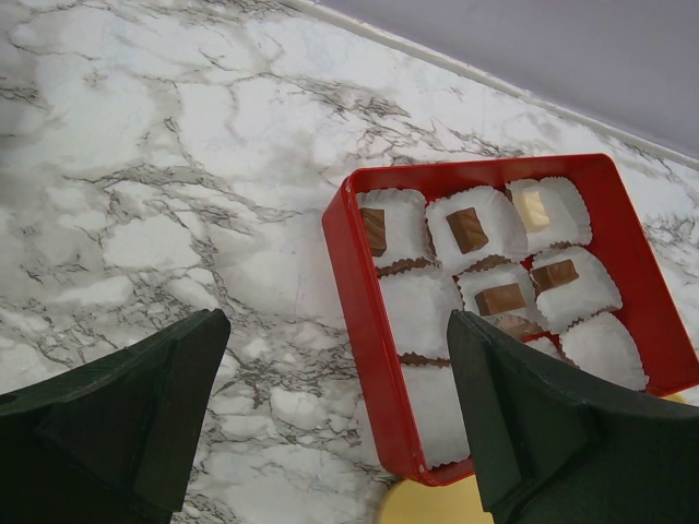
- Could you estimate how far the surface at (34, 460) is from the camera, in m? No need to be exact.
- About 0.06 m.
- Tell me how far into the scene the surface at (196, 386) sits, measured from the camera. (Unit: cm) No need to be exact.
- About 13 cm.
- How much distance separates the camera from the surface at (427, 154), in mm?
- About 383 mm.
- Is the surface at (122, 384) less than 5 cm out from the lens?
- Nope.
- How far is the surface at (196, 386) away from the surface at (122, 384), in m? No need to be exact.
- About 0.04 m.
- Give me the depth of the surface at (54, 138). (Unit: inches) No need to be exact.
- About 11 in.
